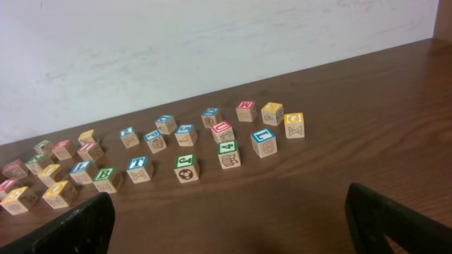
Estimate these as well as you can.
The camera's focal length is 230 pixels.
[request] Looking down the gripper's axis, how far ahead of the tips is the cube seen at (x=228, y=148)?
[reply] 9.1 inches.
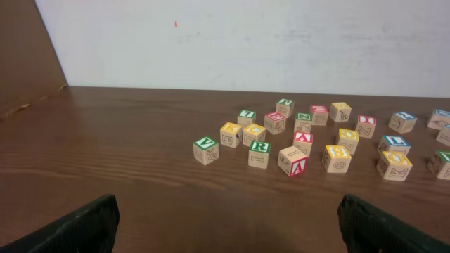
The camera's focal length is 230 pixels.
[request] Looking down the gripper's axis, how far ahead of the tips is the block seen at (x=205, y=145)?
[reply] 9.5 inches.
